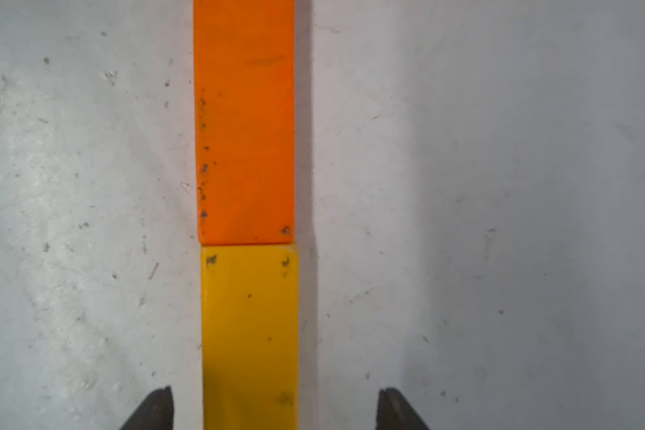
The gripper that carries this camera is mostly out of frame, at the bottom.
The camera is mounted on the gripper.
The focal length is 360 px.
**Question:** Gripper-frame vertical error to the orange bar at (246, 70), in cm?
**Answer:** 7.3 up

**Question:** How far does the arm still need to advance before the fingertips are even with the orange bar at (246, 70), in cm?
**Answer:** 4.5

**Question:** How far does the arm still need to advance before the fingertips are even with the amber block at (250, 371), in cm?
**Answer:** 1.4

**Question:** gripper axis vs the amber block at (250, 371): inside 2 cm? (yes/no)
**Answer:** Yes.

